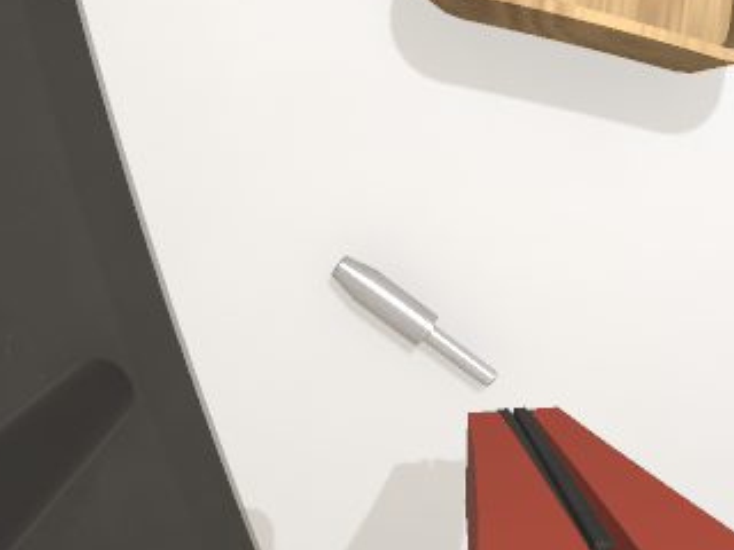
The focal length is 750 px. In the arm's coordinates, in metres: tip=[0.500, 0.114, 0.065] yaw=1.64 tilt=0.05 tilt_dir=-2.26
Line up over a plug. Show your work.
Plug: pixel (407, 315)
Spot straight below the gripper: (473, 375)
Error right in the image ≈ -0.015 m
Error up in the image ≈ 0.015 m
Image right, in the arm's axes = (cos(yaw), sin(yaw)) = (cos(1.64), sin(1.64)) = (-0.069, 0.998)
Image up, in the arm's axes = (-sin(yaw), cos(yaw)) = (-0.998, -0.069)
Move = error right × image right + error up × image up = -0.015 × (-0.069, 0.998) + 0.015 × (-0.998, -0.069) = (-0.014, -0.016) m
Target = tip + move = (0.500, 0.114) + (-0.014, -0.016) = (0.486, 0.098) m
Distance to move = √((-0.014)² + (-0.016)²) = 0.021 m
Already lined up (within 0.02 m)? 0.021 ≥ 0.02, so no
